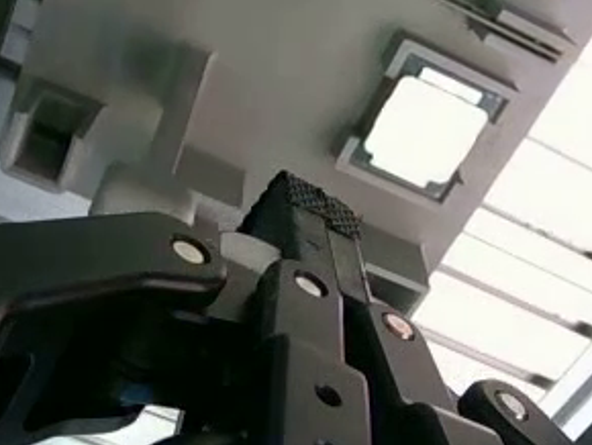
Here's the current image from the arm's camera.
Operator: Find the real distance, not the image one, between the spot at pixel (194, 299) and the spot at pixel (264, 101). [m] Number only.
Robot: 0.255
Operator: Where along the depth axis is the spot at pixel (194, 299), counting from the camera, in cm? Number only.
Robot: 11.6
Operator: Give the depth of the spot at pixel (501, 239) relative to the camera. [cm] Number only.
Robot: 40.8
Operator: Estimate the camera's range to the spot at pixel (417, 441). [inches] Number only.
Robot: 4.0
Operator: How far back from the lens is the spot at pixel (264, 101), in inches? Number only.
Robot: 14.3
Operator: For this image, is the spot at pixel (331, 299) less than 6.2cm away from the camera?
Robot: No.
